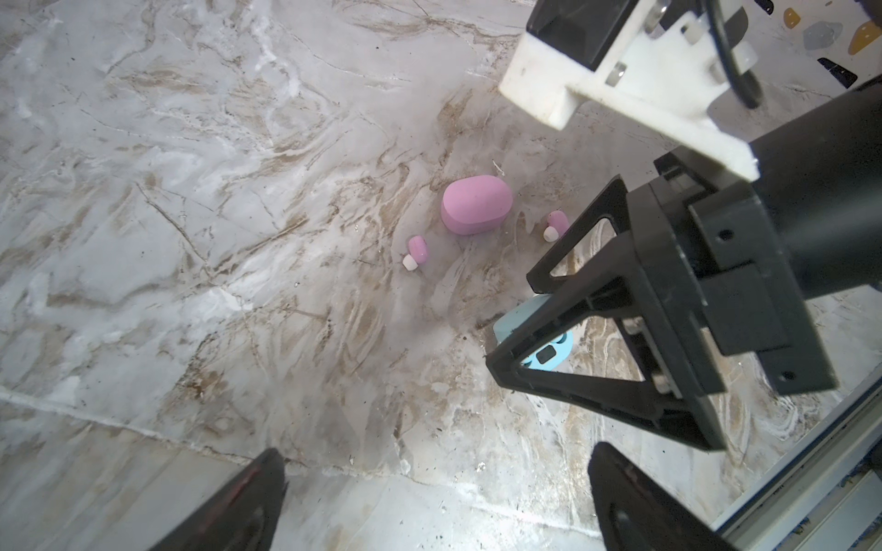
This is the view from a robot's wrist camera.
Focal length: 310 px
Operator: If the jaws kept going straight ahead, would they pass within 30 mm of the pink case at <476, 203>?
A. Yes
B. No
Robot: B
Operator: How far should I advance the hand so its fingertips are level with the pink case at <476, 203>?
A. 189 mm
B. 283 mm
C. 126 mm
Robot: A
